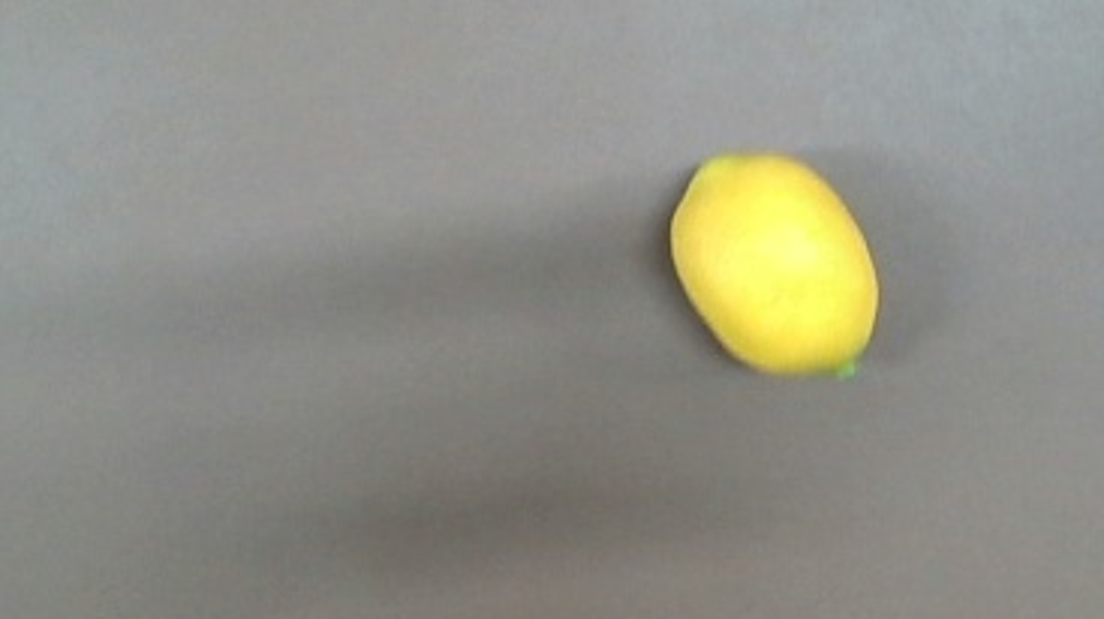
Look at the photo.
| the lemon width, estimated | 7 cm |
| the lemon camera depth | 40 cm |
